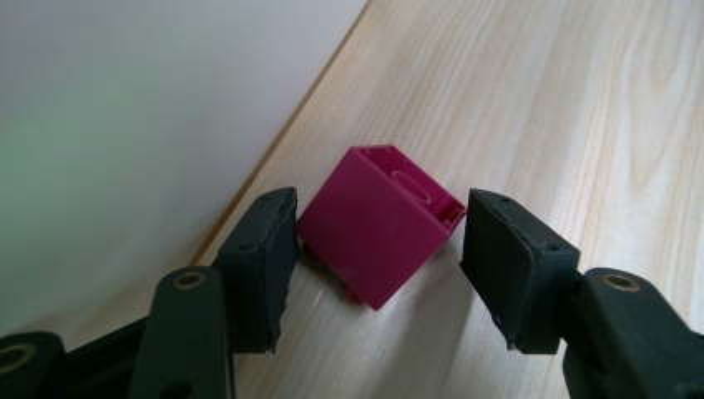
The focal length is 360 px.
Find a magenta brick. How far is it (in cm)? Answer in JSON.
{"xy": [377, 228], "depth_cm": 8.0}
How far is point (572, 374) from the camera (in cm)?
6.4
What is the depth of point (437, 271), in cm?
10.9
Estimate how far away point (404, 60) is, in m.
0.139
